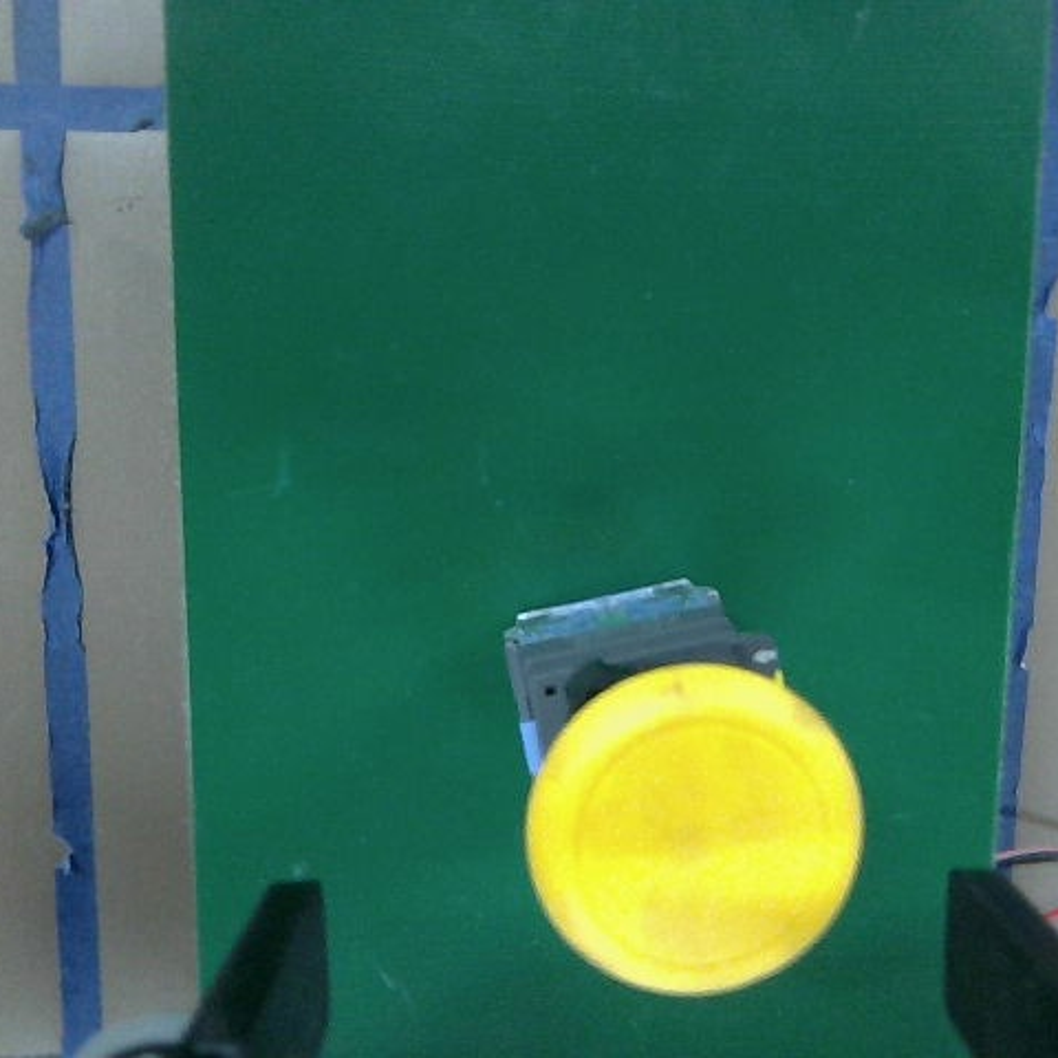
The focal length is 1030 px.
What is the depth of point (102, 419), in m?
0.24
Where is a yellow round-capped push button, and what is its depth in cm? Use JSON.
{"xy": [693, 827], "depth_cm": 12.8}
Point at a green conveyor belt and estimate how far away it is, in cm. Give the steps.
Location: (596, 333)
Edge pixels: (186, 529), (1012, 529)
Apparent size = 1012 - 186 = 826 px
Actual size ~ 14.5 cm
Distance = focal length * actual size / apparent size = 1030 * 14.5 / 826 = 18.1 cm
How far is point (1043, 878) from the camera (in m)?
0.27
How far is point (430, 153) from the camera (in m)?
0.17
